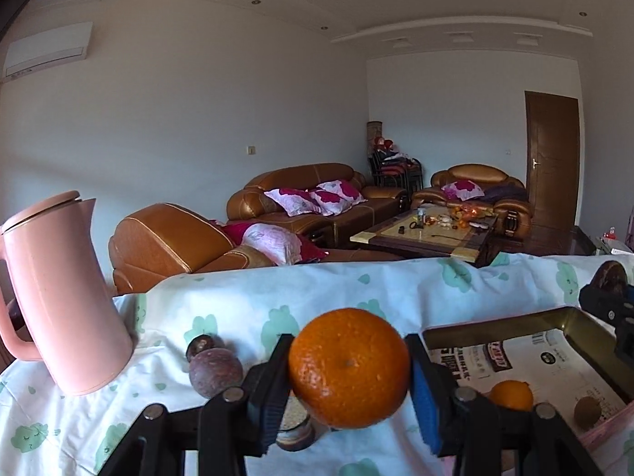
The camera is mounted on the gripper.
the orange seen at (348, 367) aperture needed: 43 millimetres
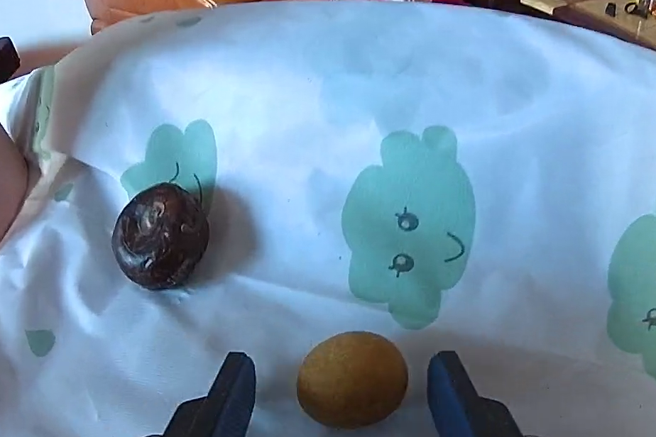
the small yellow-brown fruit seen at (353, 381) aperture needed: 30 millimetres
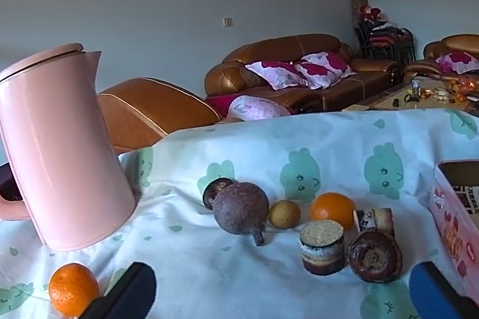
the dark purple fruit seen at (240, 208) aperture needed: 49 millimetres
